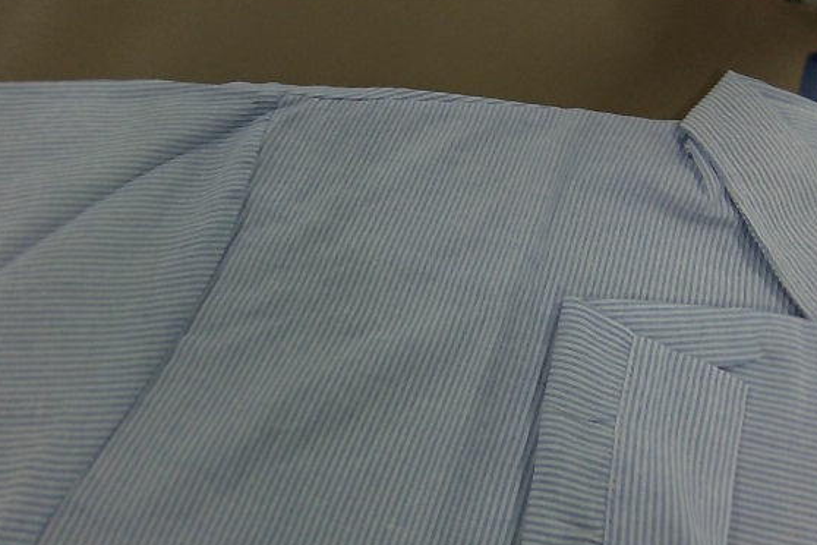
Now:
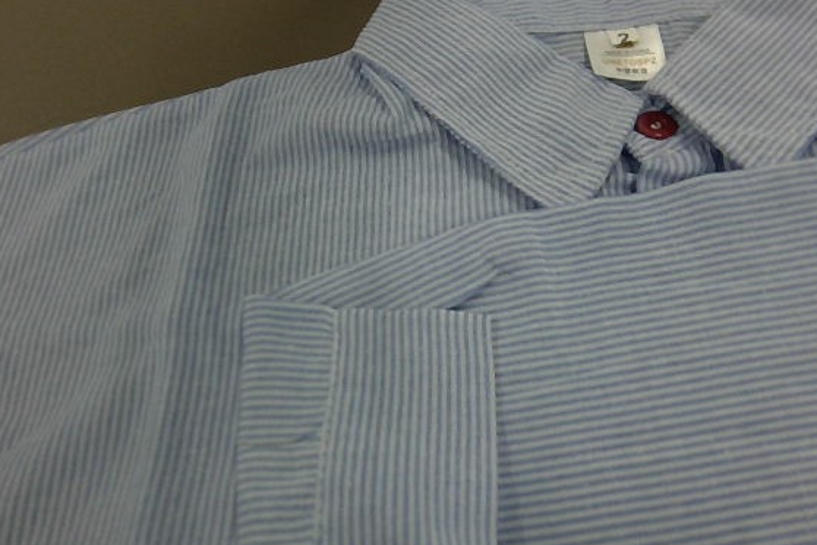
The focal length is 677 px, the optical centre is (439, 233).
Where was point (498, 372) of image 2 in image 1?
[744, 429]
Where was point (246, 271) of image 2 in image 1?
[562, 272]
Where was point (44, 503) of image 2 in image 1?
[388, 387]
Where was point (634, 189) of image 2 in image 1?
out of view
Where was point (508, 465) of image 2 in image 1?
[737, 498]
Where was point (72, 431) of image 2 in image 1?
[417, 342]
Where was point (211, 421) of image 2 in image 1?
[519, 376]
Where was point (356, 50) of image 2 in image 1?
[685, 126]
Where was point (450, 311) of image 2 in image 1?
[720, 370]
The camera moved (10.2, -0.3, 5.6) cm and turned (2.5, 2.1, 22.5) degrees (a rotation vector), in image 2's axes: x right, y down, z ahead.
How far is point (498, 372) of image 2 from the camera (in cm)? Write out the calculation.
In image 1: (744, 429)
Lens distortion: small
Without the rotation = (744, 429) rotated by (-2.5, -2.1, -22.5) degrees = (775, 330)
Parallax in x = 775 - 498 = 277 px
Pixels from centre = 775 - 439 = 336 px
Depth = (focal length * move right - pixels from centre * move ahead) / parallax = (677 * 10.2 - 336 * 5.6) / 277 = (6905.4 - 1881.6) / 277 = 5023.8 / 277 = 18.1 cm
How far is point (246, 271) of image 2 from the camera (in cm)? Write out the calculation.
In image 1: (562, 272)
Lens distortion: small
Without the rotation = (562, 272) rotated by (-2.5, -2.1, -22.5) degrees = (549, 256)
Parallax in x = 549 - 246 = 303 px
Pixels from centre = 549 - 439 = 110 px
Depth = (focal length * move right - pixels from centre * move ahead) / parallax = (677 * 10.2 - 110 * 5.6) / 303 = (6905.4 - 616) / 303 = 6289.4 / 303 = 20.8 cm
